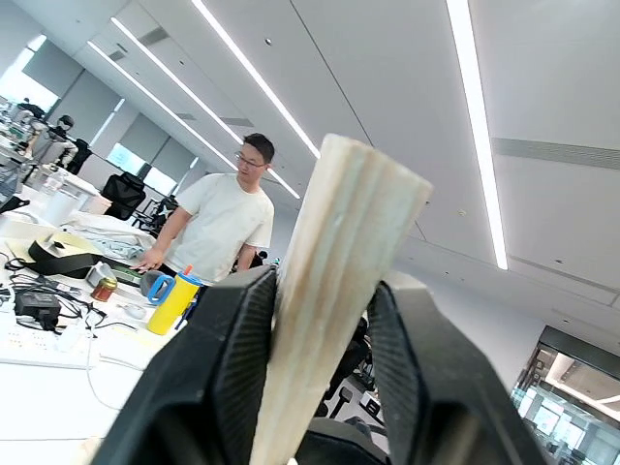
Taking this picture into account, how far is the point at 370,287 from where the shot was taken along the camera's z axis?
8.2cm

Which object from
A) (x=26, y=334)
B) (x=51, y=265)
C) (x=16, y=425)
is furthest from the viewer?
(x=51, y=265)

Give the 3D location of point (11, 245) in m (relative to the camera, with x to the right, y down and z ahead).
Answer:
(-0.956, -0.027, 0.908)

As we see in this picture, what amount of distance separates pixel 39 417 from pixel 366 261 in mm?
637

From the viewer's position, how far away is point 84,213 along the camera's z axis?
56.20 inches

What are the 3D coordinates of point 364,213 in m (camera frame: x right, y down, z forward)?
(0.012, -0.010, 0.074)

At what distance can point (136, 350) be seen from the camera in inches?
31.19

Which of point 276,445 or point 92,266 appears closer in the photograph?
point 276,445

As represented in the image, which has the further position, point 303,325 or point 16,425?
point 16,425

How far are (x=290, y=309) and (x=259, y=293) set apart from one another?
11mm

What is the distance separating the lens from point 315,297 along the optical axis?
0.08 metres

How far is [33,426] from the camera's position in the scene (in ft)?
1.41

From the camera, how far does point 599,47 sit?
4.789 ft

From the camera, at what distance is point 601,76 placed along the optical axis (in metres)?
1.57

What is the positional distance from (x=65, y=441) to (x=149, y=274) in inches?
33.65

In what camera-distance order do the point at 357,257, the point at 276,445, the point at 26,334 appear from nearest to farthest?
the point at 357,257 < the point at 276,445 < the point at 26,334

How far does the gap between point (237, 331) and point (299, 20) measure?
297.8 cm

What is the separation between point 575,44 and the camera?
1.52 m

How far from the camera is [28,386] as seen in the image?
49.5cm

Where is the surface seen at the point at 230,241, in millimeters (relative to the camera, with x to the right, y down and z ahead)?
(-445, -64, 1505)

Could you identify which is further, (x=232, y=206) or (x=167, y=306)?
(x=232, y=206)

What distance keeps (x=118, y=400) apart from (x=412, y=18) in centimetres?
245.7
